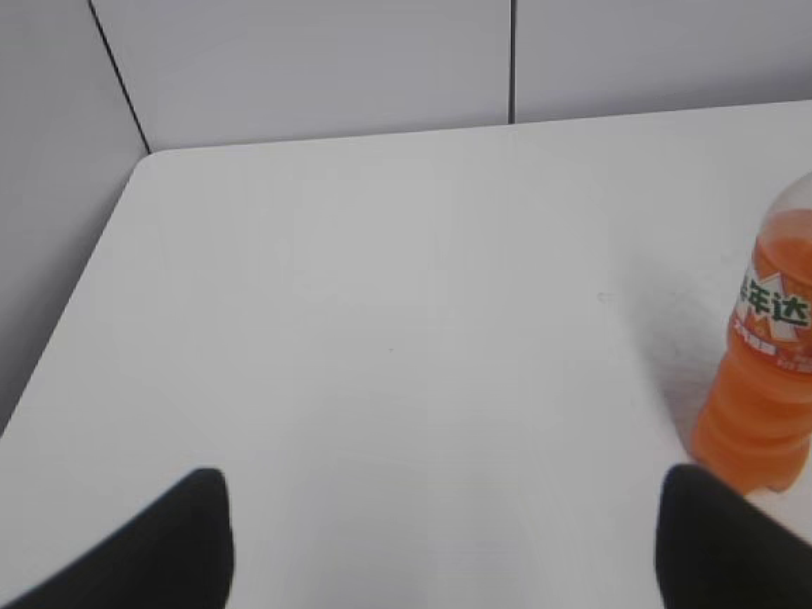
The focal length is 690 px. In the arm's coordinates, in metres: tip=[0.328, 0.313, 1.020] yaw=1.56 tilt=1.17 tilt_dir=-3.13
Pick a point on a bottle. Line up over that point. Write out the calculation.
Bottle: at (795, 352)
Spot straight below the gripper: below the picture
Offset right in the picture ≈ 0.167 m
Offset up in the picture ≈ 0.169 m
Picture right, in the arm's axes = (cos(yaw), sin(yaw)) = (cos(1.56), sin(1.56)) = (0.011, 1.000)
Picture up, in the arm's axes = (-sin(yaw), cos(yaw)) = (-1.000, 0.011)
Move = offset right · picture right + offset up · picture up = 0.167 · (0.011, 1.000) + 0.169 · (-1.000, 0.011) = (-0.167, 0.169) m
Target = tip + move = (0.328, 0.313) + (-0.167, 0.169) = (0.161, 0.482) m
Length of the move = √((-0.167)² + 0.169²) = 0.238 m
Already lined up (within 0.02 m)? 0.238 ≥ 0.02, so no
